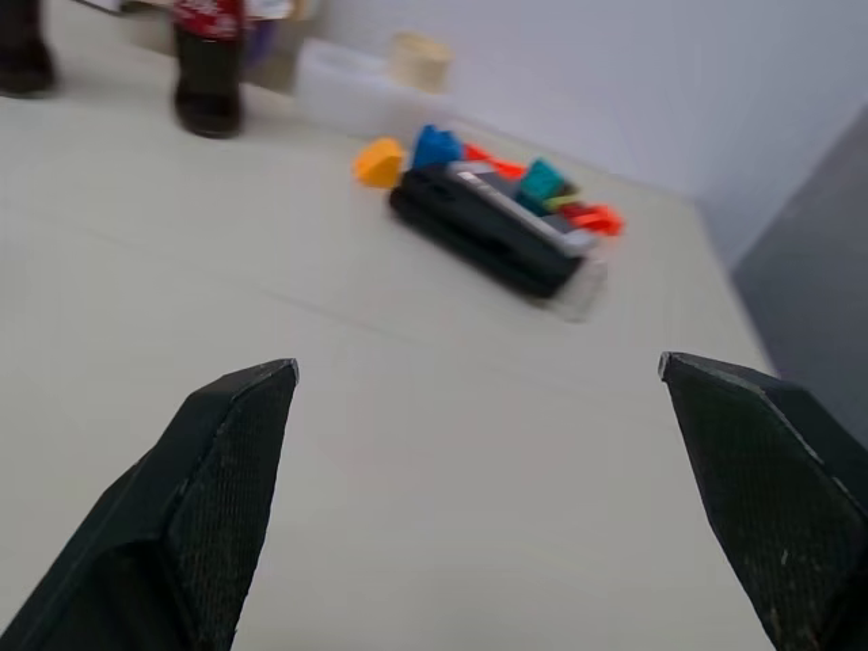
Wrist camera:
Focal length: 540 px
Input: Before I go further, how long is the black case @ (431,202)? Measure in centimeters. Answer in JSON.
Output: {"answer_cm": 14.8}
